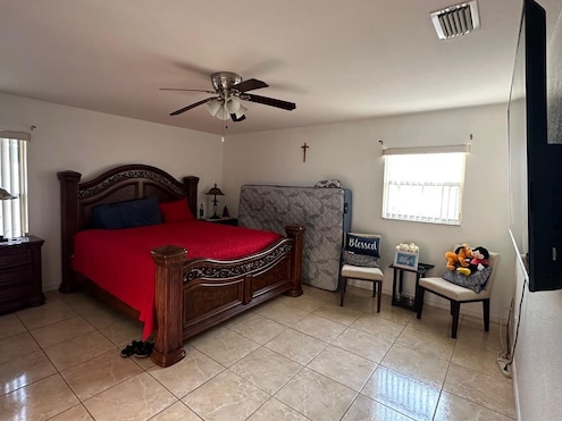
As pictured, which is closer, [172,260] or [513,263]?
[172,260]

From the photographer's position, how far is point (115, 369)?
2206 millimetres

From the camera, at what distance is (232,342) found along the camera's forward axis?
8.83ft

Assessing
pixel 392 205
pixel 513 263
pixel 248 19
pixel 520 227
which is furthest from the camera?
pixel 392 205

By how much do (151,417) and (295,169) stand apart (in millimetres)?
3638

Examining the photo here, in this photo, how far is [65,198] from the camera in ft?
11.2

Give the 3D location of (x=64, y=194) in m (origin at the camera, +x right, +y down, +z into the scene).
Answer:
(-2.68, -0.20, 3.42)

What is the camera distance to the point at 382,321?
324 centimetres

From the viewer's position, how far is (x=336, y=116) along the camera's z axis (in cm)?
386

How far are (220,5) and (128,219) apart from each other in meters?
3.23

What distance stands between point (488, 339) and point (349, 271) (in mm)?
1389

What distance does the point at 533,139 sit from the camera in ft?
3.07

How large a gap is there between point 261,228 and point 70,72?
322 centimetres

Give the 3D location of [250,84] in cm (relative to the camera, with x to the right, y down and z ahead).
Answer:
(-23, -93, 213)

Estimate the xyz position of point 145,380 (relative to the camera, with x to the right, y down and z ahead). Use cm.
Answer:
(-99, 124, 212)

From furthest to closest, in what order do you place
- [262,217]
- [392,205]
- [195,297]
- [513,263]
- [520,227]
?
[262,217] > [392,205] > [513,263] > [195,297] > [520,227]

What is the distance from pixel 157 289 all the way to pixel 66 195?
217 cm

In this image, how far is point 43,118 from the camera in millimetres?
3265

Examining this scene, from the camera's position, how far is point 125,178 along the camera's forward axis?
4076 millimetres

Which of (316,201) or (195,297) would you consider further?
(316,201)

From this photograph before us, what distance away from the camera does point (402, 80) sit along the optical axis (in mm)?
2513

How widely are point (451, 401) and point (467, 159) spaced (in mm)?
2431
